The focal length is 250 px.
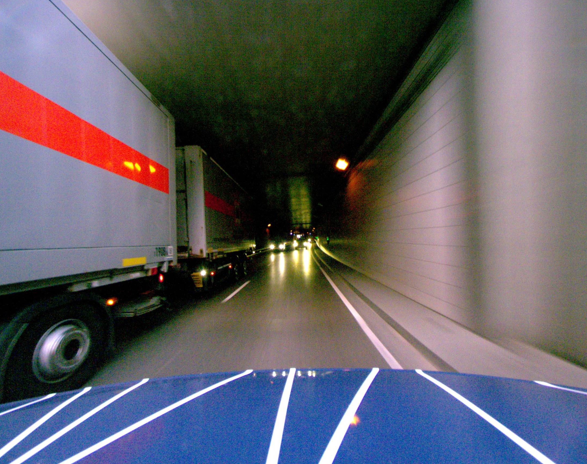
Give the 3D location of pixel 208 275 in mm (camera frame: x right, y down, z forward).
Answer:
(-2353, 1207, 6668)

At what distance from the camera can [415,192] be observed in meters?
4.75

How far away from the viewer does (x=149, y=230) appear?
12.5ft

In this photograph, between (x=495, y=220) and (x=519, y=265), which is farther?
(x=495, y=220)

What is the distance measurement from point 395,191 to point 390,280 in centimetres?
228

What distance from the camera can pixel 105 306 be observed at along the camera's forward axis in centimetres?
364

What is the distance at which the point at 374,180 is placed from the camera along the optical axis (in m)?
7.13

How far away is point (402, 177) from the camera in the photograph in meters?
5.28

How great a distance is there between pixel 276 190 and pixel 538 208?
1326 centimetres

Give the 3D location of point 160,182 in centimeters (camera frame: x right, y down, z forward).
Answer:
(-226, -83, 420)

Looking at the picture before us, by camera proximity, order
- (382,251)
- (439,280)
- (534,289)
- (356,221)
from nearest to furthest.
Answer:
1. (534,289)
2. (439,280)
3. (382,251)
4. (356,221)

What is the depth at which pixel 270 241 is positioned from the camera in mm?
45684

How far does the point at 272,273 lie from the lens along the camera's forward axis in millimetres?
12419

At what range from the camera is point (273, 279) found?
10.4 metres

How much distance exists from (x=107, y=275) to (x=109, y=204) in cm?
87

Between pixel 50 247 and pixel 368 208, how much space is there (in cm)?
737

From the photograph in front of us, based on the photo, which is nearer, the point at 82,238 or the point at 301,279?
the point at 82,238

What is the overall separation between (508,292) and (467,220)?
3.37ft

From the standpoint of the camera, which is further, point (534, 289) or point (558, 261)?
point (534, 289)

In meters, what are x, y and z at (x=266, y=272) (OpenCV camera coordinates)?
(-1.45, 2.15, 12.85)

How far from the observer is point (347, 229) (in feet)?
38.4

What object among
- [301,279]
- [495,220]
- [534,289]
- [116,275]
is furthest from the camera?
[301,279]

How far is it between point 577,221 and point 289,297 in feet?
19.3
